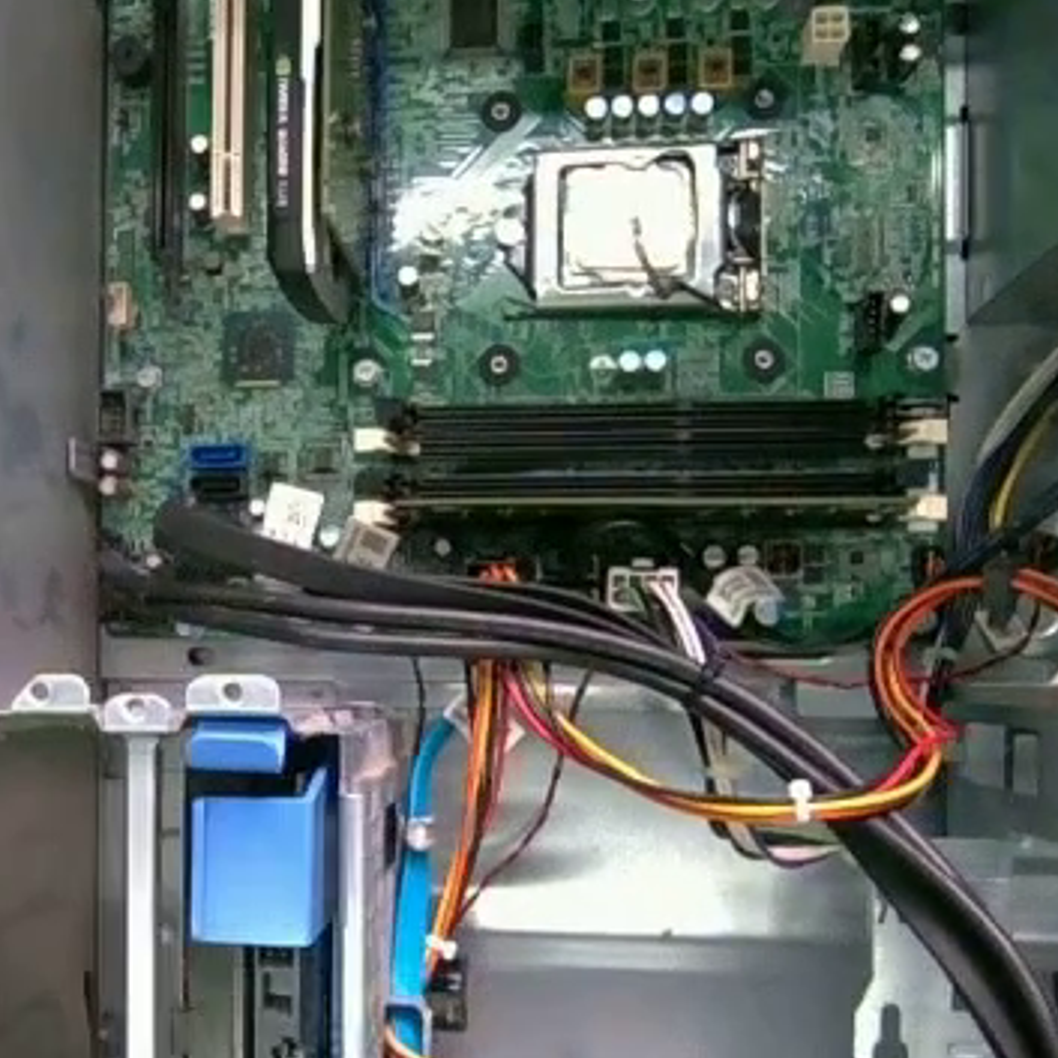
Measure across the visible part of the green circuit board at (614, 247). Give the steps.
Real size ≈ 24.1 cm
Endpoints: (109, 247), (942, 247)
Size in the image = 942 - 109 = 833 px
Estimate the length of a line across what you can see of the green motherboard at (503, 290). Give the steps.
Real size ≈ 24.1 cm
Endpoints: (106, 290), (942, 290)
Size in the image = 942 - 106 = 836 px
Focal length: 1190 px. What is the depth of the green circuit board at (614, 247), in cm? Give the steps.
Distance from the camera = focal length × real size / size in the image = 1190 × 24.1 / 833 = 34.4 cm
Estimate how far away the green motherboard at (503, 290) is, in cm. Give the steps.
Distance from the camera = focal length × real size / size in the image = 1190 × 24.1 / 836 = 34.3 cm
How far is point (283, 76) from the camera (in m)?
0.28
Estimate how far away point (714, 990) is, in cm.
35.1
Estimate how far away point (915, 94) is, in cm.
33.0
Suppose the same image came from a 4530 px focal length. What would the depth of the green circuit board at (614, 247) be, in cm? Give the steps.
Distance from the camera = focal length × real size / size in the image = 4530 × 24.1 / 833 = 131.1 cm
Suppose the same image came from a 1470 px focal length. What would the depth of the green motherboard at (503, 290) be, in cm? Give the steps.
Distance from the camera = focal length × real size / size in the image = 1470 × 24.1 / 836 = 42.4 cm
